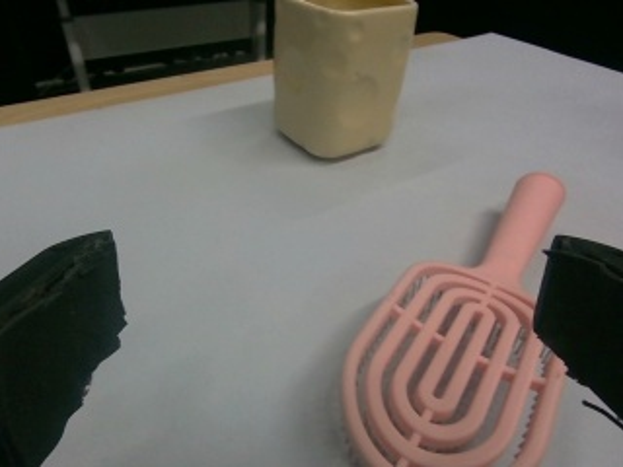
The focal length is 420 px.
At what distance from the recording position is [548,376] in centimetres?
17.1

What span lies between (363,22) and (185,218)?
0.562 feet

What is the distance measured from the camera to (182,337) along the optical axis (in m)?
0.204

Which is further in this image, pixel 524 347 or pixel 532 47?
pixel 532 47

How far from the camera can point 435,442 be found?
0.489ft

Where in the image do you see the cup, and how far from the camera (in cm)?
[345,74], 29.1 cm

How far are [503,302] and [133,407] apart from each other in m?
0.174

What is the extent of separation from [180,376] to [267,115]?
27.7 centimetres

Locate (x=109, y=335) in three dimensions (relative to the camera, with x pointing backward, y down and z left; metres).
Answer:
(-0.080, 0.020, 0.039)

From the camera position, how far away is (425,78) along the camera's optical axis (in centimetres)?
50.2

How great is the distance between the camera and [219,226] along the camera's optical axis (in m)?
0.270

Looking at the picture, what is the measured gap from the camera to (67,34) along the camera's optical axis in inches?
55.08

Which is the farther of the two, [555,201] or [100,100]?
[100,100]

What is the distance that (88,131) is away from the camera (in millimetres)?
353

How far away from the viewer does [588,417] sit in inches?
7.55

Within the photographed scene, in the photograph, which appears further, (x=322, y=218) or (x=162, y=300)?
(x=322, y=218)

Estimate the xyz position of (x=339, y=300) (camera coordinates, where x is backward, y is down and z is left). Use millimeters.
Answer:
(-231, 36, -15)

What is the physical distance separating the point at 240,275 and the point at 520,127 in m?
0.325
